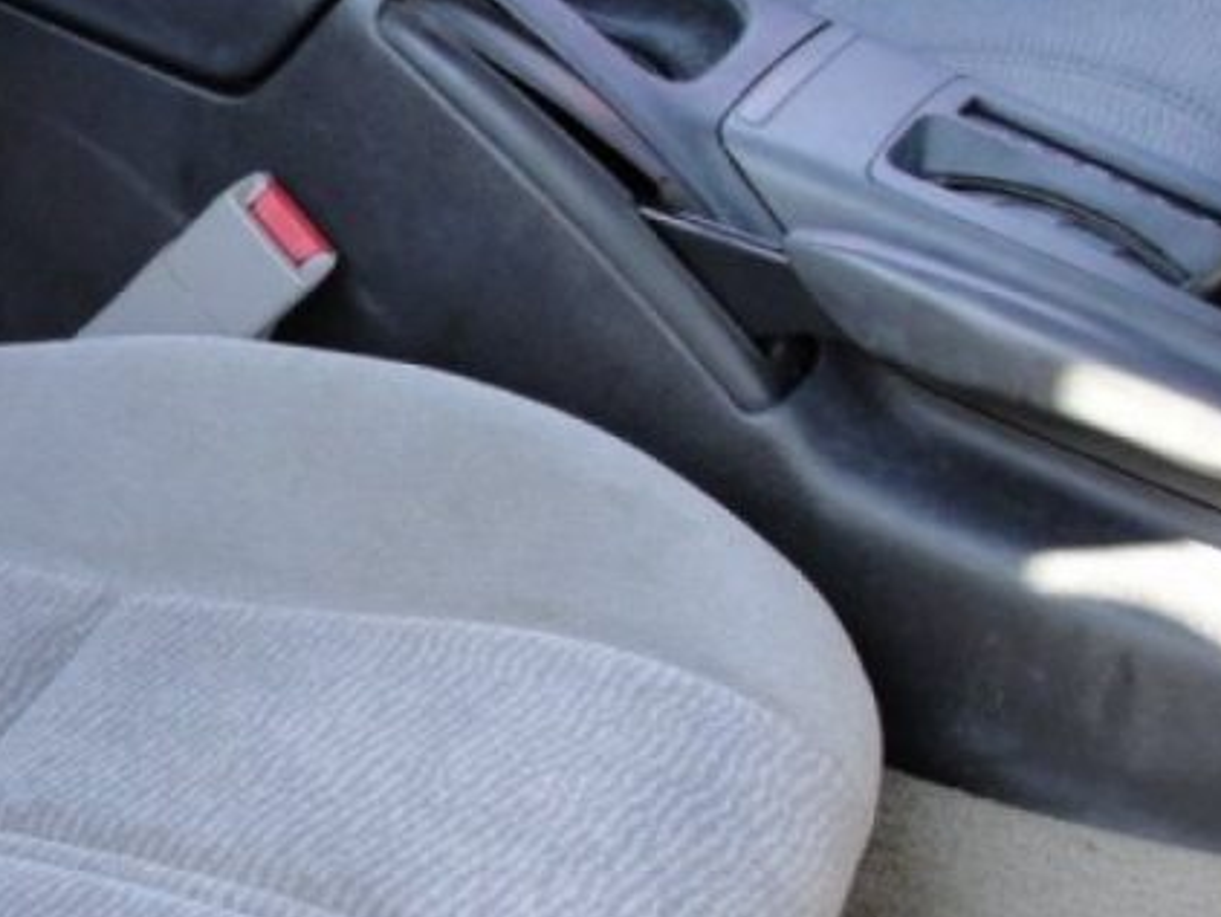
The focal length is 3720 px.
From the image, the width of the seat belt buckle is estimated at 0.05 m.
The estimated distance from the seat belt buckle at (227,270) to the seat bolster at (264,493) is 0.13 m.
